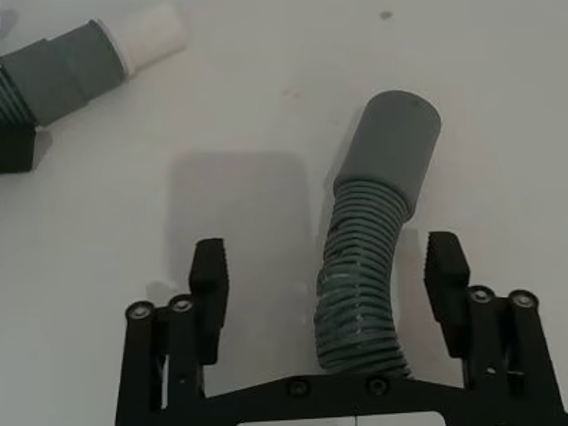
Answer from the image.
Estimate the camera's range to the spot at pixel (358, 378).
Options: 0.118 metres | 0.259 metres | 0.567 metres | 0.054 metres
0.118 metres
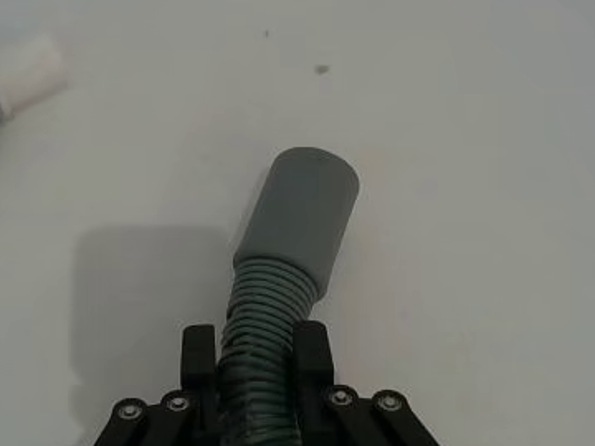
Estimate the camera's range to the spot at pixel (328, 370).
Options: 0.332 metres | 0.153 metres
0.153 metres
